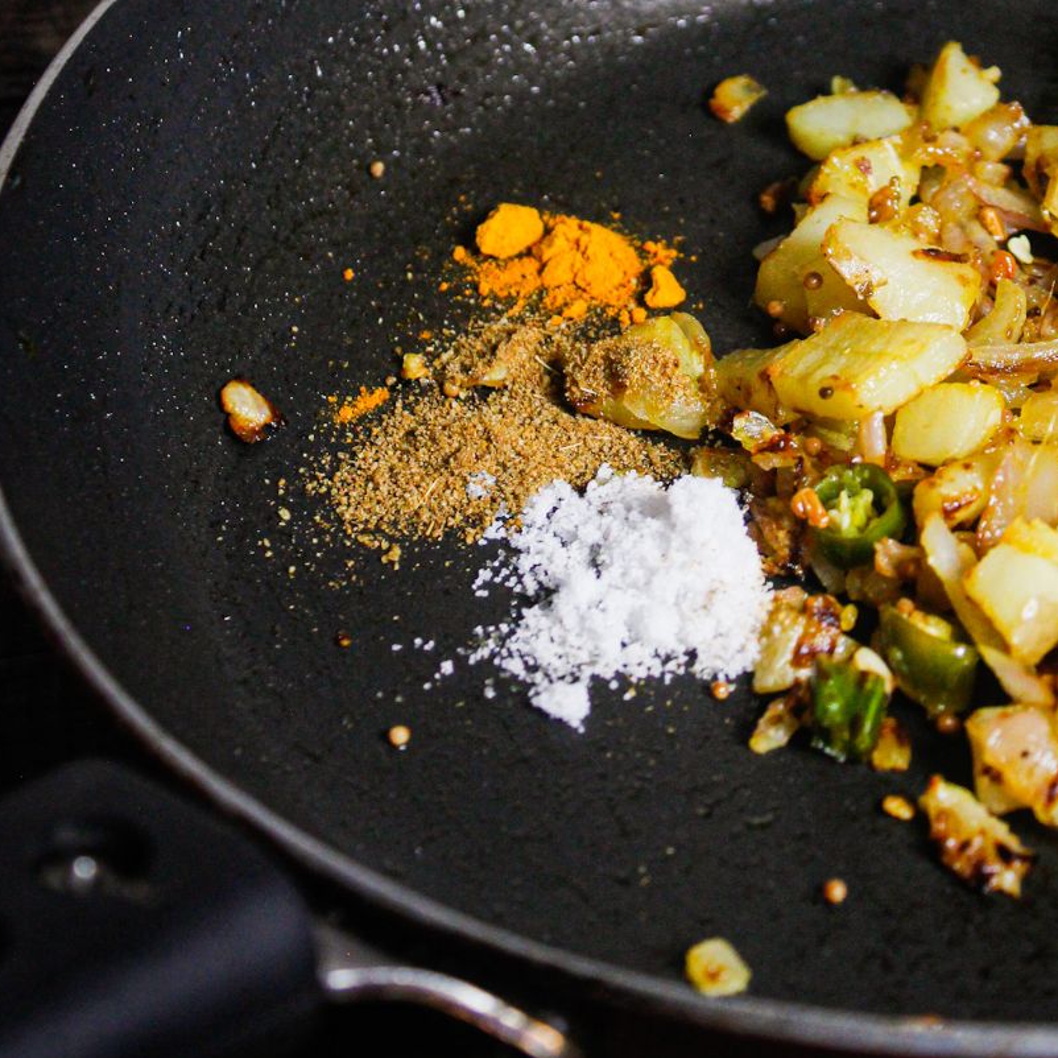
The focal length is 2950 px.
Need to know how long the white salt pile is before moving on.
roughly 3.3 cm

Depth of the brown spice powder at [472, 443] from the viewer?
roughly 35.0 cm

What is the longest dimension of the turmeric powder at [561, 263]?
roughly 2.9 cm

